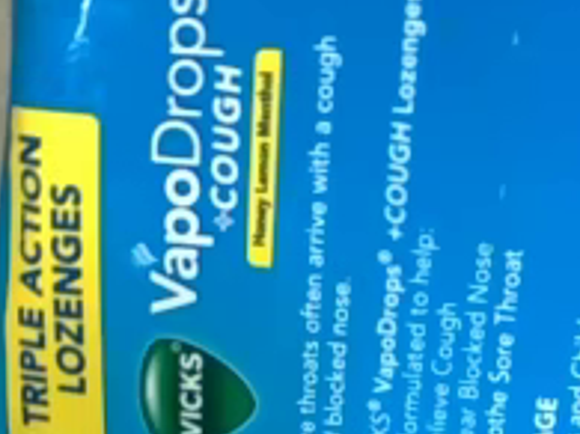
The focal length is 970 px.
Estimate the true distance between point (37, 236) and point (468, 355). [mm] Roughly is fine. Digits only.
40
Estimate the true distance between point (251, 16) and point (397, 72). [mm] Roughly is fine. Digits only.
13
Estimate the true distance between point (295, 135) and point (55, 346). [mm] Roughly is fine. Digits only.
30
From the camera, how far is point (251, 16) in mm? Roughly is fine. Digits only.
82
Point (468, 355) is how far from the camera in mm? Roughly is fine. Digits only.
85
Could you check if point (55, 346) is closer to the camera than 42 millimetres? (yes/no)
No
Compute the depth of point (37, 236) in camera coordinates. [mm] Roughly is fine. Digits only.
89
